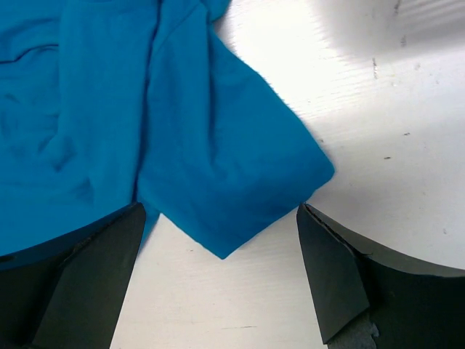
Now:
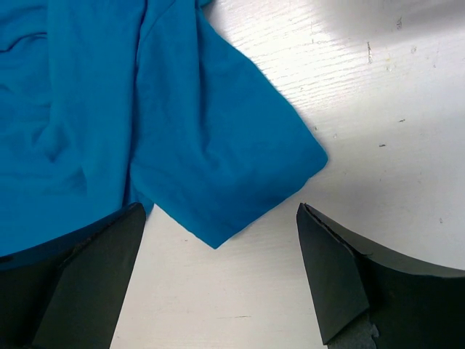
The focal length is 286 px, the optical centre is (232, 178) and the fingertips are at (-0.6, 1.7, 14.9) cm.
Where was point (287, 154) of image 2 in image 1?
[294, 165]
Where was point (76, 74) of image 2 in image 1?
[87, 85]
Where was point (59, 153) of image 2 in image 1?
[65, 162]
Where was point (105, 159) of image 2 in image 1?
[113, 169]
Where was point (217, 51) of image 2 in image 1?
[226, 65]
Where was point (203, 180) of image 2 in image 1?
[211, 190]
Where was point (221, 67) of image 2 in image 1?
[230, 80]
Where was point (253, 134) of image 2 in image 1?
[260, 146]
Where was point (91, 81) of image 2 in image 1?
[101, 93]
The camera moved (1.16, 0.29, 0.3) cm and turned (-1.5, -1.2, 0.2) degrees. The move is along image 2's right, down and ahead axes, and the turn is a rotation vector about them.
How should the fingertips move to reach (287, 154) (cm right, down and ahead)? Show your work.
Same point in image 1: (294, 165)
Lens distortion: small
Corrected for the turn = (294, 165) rotated by (1.5, 1.2, -0.2) degrees = (300, 157)
Disparity in x = 300 - 287 = 13 px
Pixels from centre = 300 - 232 = 68 px
Depth = (focal length * move right - pixels from centre * move ahead) / disparity = (286 * 1.16 - 68 * 0.3) / 13 = (331.76 - 20.4) / 13 = 311.36 / 13 = 24.0 cm
Right of the camera = (x - centre x) * depth / focal length = (287 - 232) * 24.0 / 286 = 4.6 cm
Down from the camera = (y - centre y) * depth / focal length = (154 - 178) * 24.0 / 286 = -2.0 cm
Offset = (right, down, depth) - fingertips = (4.6, -2.0, 24.0) - (-0.6, 1.7, 14.9) = (5.2, -3.7, 9.1) cm
If I closed now, would that point be between the fingertips? no
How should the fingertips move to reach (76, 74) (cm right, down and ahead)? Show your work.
Same point in image 1: (87, 85)
Lens distortion: small
Corrected for the turn = (87, 85) rotated by (1.5, 1.2, -0.2) degrees = (93, 78)
Disparity in x = 93 - 76 = 17 px
Pixels from centre = 93 - 232 = -139 px
Depth = (focal length * move right - pixels from centre * move ahead) / disparity = (286 * 1.16 - (-139) * 0.3) / 17 = (331.76 - (-41.7)) / 17 = 373.46 / 17 = 22.0 cm
Right of the camera: about -12.2 cm
Down from the camera: about -8.1 cm
Offset = (right, down, depth) - fingertips = (-12.2, -8.1, 22.0) - (-0.6, 1.7, 14.9) = (-11.6, -9.8, 7.1) cm
If I closed now, would that point be between the fingertips? no
